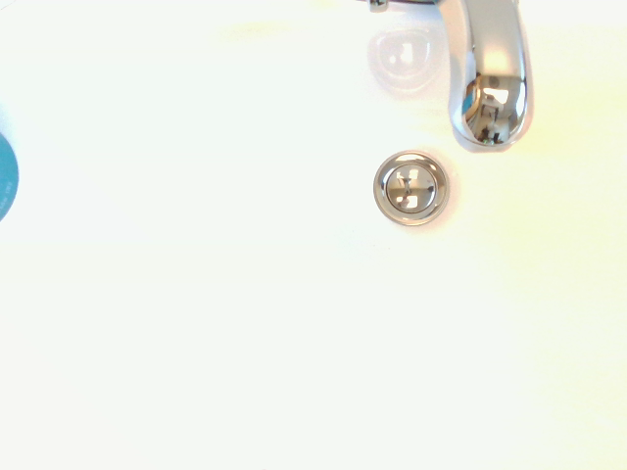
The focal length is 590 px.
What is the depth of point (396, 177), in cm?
50.8
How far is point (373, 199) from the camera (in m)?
0.51
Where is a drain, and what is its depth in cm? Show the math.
Location: (413, 187)
Edges: (384, 163), (437, 216)
Apparent size = √((437 − 384)² + (216 − 163)²) = 75 px
Real size ≈ 6.4 cm
Distance = focal length × real size ÷ apparent size = 590 × 6.4 ÷ 75 = 50.3 cm
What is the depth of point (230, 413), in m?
0.50
